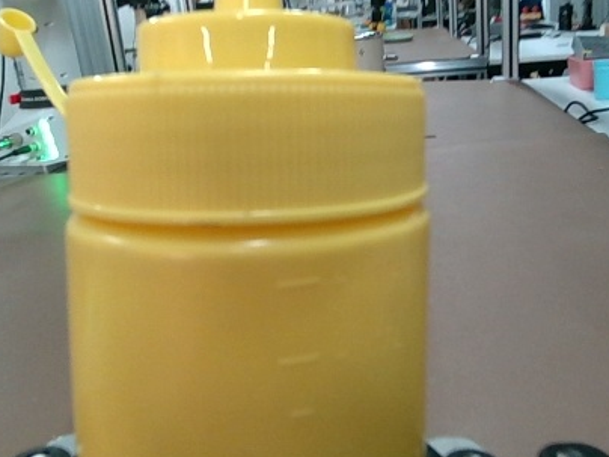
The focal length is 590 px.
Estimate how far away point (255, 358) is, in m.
0.07
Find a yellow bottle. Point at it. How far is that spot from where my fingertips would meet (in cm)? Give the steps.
Where the fingertips would meet: at (281, 402), depth: about 16.4 cm
Yellow bottle: at (244, 279), depth: about 7.2 cm
Forward = object depth - fingertip depth = 7.2 - 16.4 = -9.2 cm
Right of the fingertips: about 0.1 cm
Down from the fingertips: about -4.9 cm
Distance = sqrt(forward^2 + right^2 + down^2) = sqrt((-9.2)^2 + 0.1^2 + (-4.9)^2) = 10.4 cm
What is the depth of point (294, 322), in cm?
7.4
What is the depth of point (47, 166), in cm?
109.4
